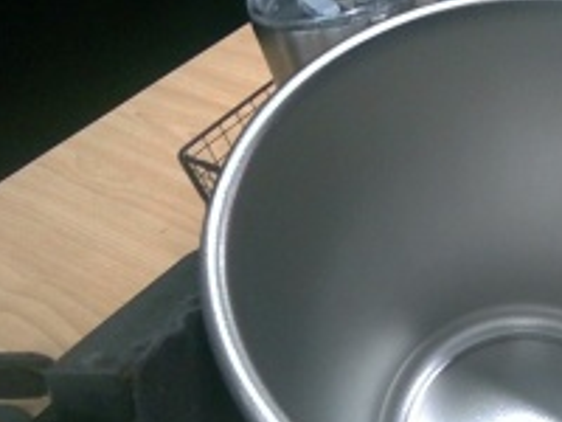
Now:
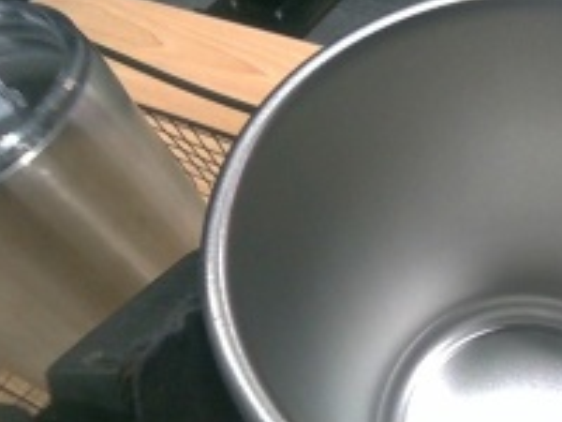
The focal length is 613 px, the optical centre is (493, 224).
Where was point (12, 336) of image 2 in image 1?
hidden
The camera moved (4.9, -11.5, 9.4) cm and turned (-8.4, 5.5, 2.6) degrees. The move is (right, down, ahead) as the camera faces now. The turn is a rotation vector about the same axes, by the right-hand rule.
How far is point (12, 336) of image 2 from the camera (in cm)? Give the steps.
Same point in image 1: hidden, so can't triangulate
Estimated depth ≈ 17.7 cm
